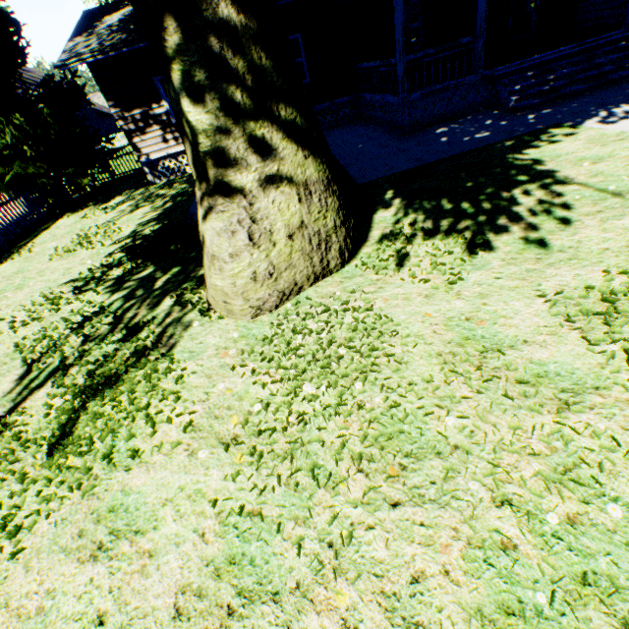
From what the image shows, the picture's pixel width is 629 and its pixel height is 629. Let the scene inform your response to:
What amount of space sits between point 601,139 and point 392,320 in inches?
269

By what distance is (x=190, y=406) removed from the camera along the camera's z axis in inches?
139

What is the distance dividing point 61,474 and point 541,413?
4511 mm

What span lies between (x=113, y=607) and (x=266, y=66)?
5.19 m

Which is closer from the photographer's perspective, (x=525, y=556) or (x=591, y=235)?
(x=525, y=556)

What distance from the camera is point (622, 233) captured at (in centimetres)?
407

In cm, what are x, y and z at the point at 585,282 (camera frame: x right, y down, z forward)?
(307, -36, 357)

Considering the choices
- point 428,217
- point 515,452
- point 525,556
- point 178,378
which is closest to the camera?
point 525,556

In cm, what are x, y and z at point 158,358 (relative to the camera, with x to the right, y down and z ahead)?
(-213, 60, 430)

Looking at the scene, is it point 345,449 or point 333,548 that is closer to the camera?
point 333,548

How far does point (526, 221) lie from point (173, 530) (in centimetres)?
587

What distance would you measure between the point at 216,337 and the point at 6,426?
9.07 feet

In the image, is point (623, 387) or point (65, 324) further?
point (65, 324)

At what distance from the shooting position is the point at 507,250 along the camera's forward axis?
438 centimetres

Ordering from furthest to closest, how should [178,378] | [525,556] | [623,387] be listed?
[178,378] → [623,387] → [525,556]

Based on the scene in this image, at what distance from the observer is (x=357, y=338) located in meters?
3.74

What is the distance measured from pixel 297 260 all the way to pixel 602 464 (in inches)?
145

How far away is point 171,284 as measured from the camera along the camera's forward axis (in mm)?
6027

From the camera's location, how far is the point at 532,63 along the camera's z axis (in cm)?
976

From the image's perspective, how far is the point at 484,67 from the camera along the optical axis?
11461 millimetres

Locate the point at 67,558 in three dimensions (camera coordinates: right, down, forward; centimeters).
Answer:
(-202, 200, 258)

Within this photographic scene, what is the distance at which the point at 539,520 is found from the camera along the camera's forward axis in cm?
206

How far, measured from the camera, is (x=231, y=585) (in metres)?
2.18
